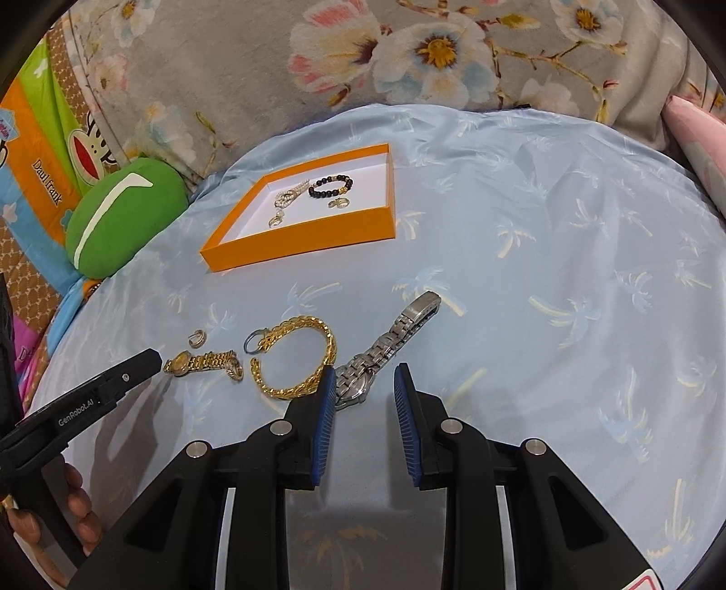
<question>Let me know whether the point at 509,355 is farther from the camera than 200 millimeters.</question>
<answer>no</answer>
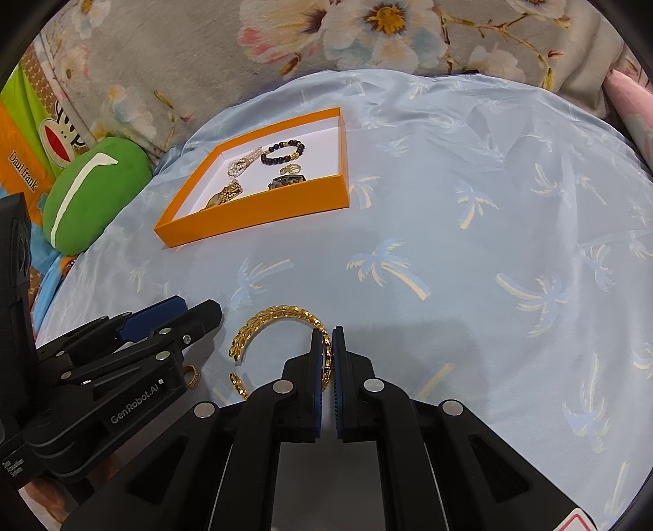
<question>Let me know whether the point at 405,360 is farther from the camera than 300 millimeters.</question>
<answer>no</answer>
